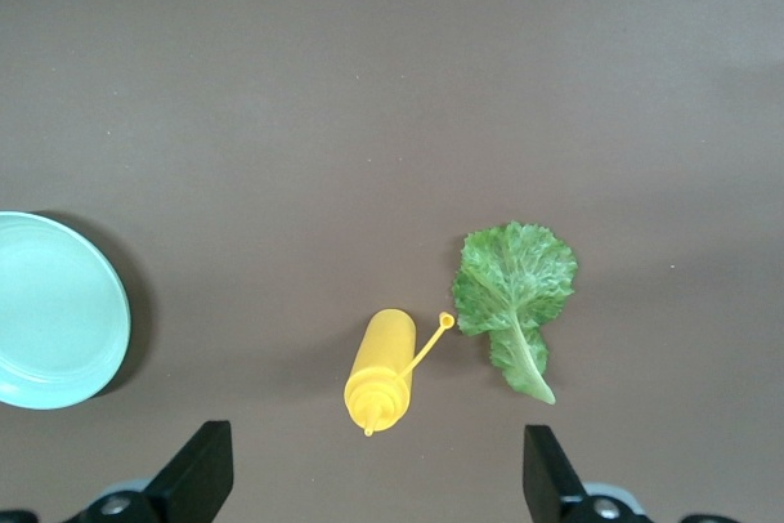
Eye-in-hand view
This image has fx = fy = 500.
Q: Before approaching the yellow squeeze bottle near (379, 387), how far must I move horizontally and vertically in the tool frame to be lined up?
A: The alignment correction needed for the yellow squeeze bottle near (379, 387) in the gripper's own frame is 1.2 cm left and 5.3 cm down.
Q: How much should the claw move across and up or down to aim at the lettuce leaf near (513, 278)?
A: Jog 10.4 cm right and 0.3 cm up.
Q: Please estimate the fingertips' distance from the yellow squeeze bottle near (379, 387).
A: About 18.4 cm from the yellow squeeze bottle near (379, 387).
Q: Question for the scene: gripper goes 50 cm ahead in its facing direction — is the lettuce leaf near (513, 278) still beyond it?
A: nope
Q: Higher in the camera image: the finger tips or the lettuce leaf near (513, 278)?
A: In the camera image, the lettuce leaf near (513, 278) appears higher than the finger tips.
